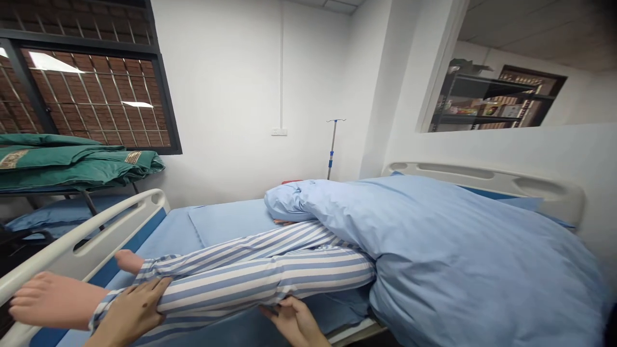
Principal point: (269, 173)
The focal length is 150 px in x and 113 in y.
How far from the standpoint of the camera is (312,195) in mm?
682

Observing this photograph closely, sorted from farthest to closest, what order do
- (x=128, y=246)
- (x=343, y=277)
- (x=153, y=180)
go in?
1. (x=153, y=180)
2. (x=128, y=246)
3. (x=343, y=277)

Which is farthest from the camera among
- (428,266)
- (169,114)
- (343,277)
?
(169,114)

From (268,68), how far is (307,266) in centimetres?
186.3

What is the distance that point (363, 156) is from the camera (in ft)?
4.888

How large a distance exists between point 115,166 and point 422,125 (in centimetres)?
243.4

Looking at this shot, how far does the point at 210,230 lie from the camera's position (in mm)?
815

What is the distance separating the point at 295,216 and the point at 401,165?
1.331 meters

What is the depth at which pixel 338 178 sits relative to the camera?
169.1cm

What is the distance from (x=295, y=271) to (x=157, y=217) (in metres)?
0.940

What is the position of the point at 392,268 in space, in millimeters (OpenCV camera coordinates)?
(304, 313, 370)

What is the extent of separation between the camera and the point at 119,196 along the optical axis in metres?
1.326

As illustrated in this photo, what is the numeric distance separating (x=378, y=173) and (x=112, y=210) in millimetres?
2062

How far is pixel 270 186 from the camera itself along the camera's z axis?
1.760m

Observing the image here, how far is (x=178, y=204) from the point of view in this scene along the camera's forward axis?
1.867m

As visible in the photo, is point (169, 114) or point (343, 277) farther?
point (169, 114)

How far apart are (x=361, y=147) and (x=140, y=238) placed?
6.068 ft

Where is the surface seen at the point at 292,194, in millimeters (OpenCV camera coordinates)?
(118, 149, 800)

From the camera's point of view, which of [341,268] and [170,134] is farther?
[170,134]

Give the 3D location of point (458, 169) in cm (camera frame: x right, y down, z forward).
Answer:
(147.8, -4.1, 117.0)

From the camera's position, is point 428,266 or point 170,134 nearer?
point 428,266

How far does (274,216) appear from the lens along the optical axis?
0.894 metres

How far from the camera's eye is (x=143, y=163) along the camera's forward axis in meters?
1.177
